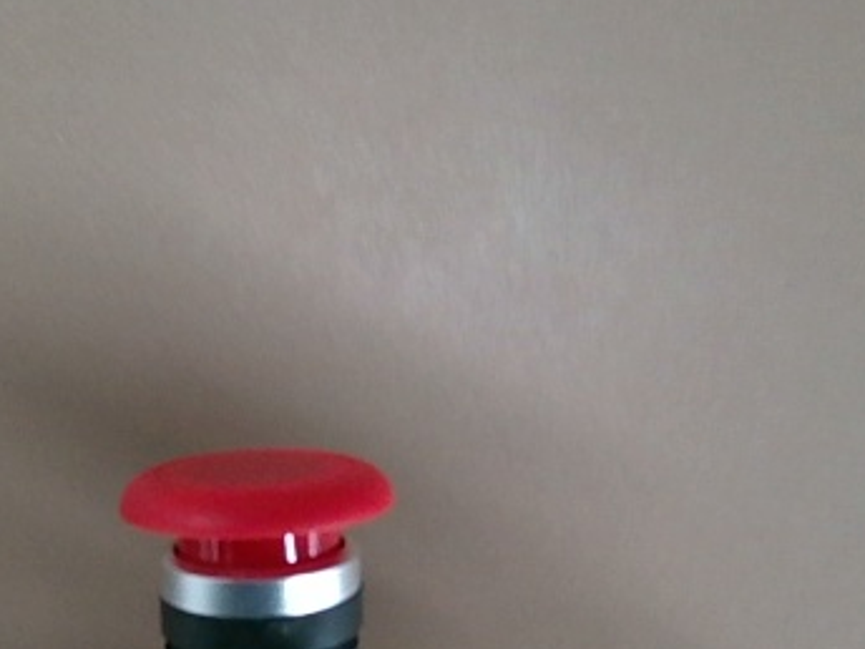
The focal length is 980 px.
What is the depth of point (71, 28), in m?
0.238
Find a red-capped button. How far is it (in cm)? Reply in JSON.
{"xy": [265, 511], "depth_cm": 12.7}
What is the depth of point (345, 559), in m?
0.135
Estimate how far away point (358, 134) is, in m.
0.243
